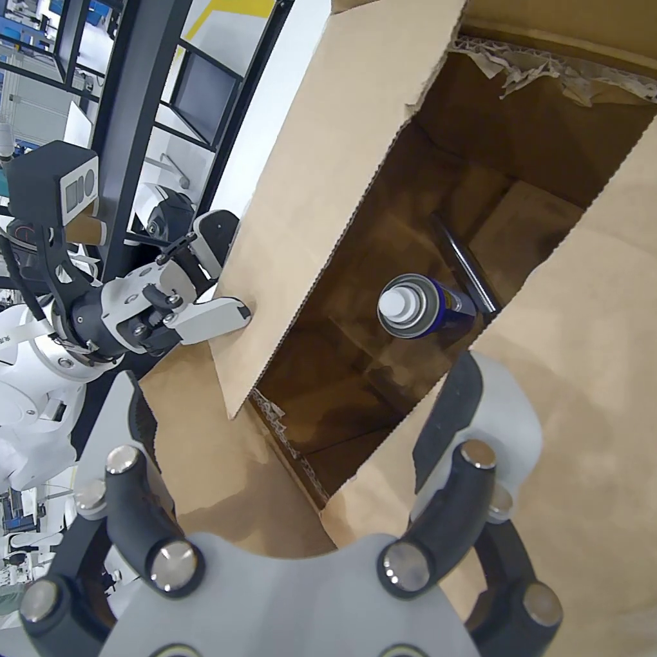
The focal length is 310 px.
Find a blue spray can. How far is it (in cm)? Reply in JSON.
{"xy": [410, 308], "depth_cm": 18.8}
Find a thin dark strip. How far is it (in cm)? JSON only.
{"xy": [463, 265], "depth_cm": 26.2}
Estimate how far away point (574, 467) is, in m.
0.096
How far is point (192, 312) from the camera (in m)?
0.198
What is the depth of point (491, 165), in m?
0.241
